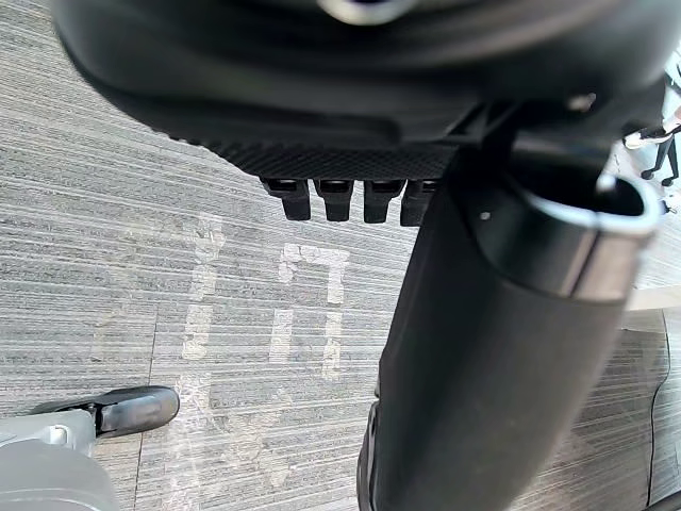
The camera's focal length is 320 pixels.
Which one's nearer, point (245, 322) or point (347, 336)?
Point (245, 322)
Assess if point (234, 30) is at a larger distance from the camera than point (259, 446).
No
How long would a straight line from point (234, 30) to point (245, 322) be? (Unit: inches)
24.8 inches
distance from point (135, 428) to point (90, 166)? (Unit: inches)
17.3 inches
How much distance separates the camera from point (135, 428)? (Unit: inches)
19.4 inches
